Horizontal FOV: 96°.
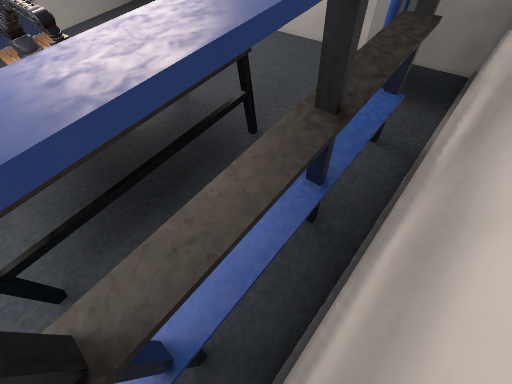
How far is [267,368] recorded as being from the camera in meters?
1.293

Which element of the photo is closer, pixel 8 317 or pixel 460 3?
pixel 8 317

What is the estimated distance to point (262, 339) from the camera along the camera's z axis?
137.2 centimetres

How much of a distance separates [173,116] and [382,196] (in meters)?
2.343

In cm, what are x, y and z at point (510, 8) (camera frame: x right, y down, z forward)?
(225.1, -162.3, 203.5)

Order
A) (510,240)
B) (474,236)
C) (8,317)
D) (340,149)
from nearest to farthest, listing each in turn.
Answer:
(510,240), (474,236), (340,149), (8,317)

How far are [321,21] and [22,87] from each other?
12.498ft

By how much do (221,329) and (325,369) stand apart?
44.85 inches

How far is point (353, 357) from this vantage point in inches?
13.27

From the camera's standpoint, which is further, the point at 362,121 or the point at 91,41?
the point at 362,121

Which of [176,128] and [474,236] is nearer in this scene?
[474,236]

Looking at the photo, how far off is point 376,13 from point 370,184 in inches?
61.69

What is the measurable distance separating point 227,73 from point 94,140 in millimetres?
3257

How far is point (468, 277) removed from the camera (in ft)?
0.605

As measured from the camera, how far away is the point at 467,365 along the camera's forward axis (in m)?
0.130

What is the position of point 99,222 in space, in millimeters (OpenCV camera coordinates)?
(-1337, 261, 1965)

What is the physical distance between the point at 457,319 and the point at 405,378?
63 mm

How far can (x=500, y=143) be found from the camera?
316 millimetres

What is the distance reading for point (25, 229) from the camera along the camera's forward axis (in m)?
2.005

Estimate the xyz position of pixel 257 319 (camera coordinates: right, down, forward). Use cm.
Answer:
(0.9, 79.5, 143.4)

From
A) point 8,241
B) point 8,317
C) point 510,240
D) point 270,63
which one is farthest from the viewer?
point 270,63

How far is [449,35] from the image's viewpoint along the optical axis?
2408 mm

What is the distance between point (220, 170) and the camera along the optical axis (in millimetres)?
2152
